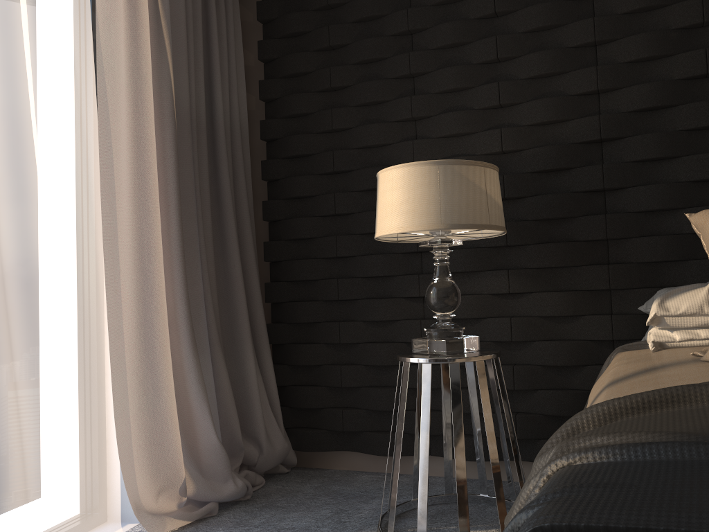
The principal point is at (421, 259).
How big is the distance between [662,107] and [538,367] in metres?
1.14

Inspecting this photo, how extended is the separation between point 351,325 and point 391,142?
852mm

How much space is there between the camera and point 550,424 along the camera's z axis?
2480 millimetres

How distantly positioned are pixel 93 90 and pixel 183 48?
52 cm

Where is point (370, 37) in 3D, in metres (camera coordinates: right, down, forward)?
(-0.23, -1.02, 2.79)

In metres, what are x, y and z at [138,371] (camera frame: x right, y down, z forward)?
(-1.01, 0.40, 2.18)

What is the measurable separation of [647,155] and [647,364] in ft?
3.27

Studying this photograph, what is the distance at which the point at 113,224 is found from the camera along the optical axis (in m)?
2.11

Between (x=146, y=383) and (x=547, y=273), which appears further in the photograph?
(x=547, y=273)

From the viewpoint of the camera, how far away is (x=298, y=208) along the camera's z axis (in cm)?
294

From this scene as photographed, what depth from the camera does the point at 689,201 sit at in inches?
91.5

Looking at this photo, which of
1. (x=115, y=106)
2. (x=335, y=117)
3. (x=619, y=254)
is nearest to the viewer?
(x=115, y=106)

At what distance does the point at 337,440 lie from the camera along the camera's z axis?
2.82 metres

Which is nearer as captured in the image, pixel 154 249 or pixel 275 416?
pixel 154 249

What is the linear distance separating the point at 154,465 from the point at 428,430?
105 cm

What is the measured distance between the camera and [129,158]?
2213 millimetres

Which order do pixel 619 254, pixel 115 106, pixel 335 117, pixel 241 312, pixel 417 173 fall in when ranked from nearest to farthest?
1. pixel 417 173
2. pixel 115 106
3. pixel 619 254
4. pixel 241 312
5. pixel 335 117

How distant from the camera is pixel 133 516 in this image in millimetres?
2293

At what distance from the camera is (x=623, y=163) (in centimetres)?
240

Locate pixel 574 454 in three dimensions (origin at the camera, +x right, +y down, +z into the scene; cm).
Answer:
(20, 26, 81)

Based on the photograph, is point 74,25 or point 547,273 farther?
point 547,273

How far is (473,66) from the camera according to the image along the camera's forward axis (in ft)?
8.64

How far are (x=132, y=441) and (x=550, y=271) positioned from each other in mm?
1697
